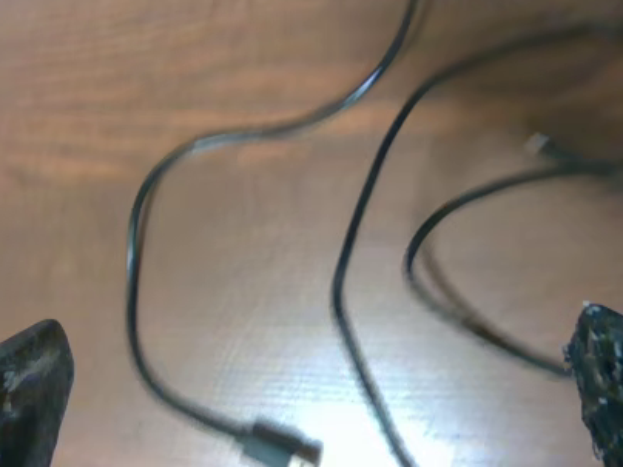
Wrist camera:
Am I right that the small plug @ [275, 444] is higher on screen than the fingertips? No.
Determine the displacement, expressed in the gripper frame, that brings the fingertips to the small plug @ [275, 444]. Approximately 17 mm left, 155 mm down and 106 mm forward.
